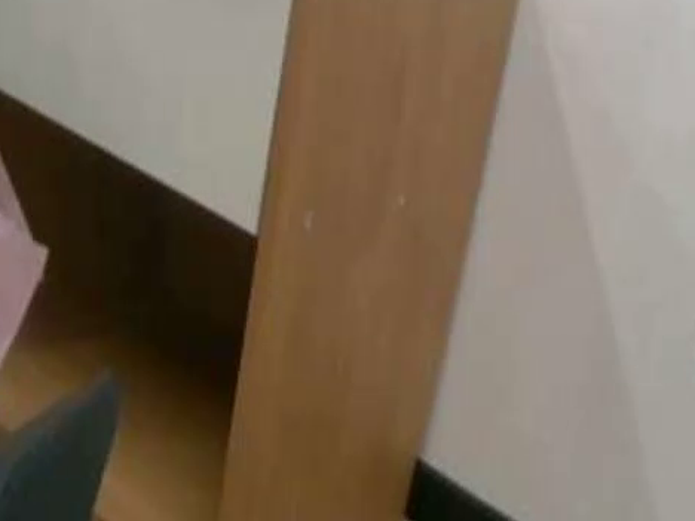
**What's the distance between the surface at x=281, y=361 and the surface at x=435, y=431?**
roughly 33.3 centimetres

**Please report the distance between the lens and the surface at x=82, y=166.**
roughly 77.8 centimetres

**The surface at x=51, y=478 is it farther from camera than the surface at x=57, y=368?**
nope

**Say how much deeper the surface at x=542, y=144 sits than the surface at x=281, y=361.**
roughly 20.0 centimetres

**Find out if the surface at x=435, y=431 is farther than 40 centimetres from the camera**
yep

